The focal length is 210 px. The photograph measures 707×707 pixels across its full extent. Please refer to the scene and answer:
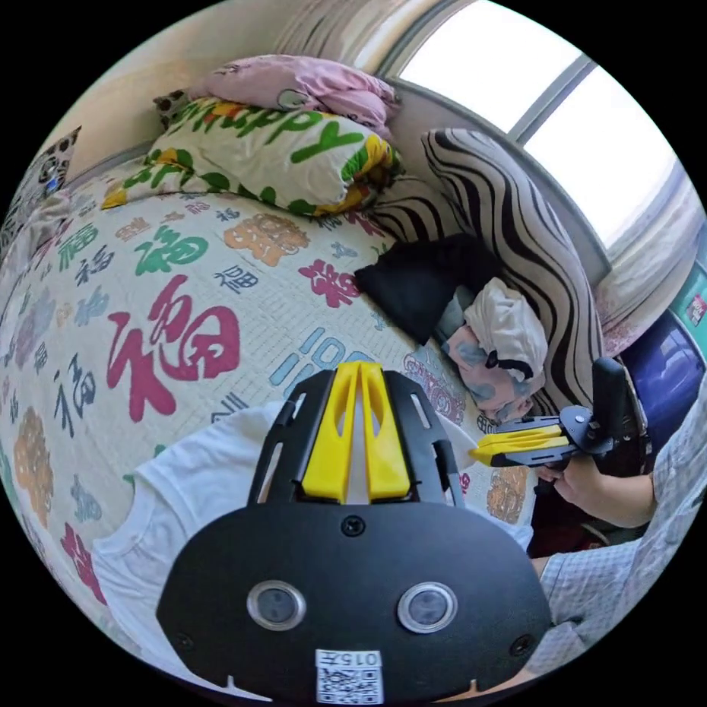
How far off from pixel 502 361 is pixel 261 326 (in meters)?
0.40

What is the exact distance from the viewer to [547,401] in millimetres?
375

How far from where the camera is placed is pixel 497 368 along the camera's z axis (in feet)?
1.16

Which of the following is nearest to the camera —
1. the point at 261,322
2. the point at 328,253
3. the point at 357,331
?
the point at 261,322

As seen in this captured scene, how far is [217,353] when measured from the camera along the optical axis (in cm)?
23.2

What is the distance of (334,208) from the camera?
0.45 metres

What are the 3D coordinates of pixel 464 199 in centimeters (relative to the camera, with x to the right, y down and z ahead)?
(26.4, -37.2, 39.2)

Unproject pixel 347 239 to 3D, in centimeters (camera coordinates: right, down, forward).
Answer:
(-1.7, -26.9, 46.7)

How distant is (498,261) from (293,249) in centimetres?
43.5

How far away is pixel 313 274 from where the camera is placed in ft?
1.20

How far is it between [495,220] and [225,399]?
58.7 cm

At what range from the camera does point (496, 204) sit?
0.34 m

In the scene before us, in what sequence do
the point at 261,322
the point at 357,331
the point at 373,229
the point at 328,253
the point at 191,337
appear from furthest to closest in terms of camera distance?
the point at 373,229 → the point at 328,253 → the point at 357,331 → the point at 261,322 → the point at 191,337

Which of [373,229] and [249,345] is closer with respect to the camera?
[249,345]

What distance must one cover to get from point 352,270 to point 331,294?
0.10m

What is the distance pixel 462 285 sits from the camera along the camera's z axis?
406 millimetres

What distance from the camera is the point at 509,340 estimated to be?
309 mm

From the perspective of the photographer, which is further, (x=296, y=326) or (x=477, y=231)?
(x=477, y=231)

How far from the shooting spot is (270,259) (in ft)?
1.12

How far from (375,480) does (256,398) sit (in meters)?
0.20

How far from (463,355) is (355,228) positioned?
415 mm

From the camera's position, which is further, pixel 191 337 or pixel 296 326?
pixel 296 326

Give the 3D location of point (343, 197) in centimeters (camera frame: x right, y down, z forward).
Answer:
(-2.6, -35.4, 41.1)
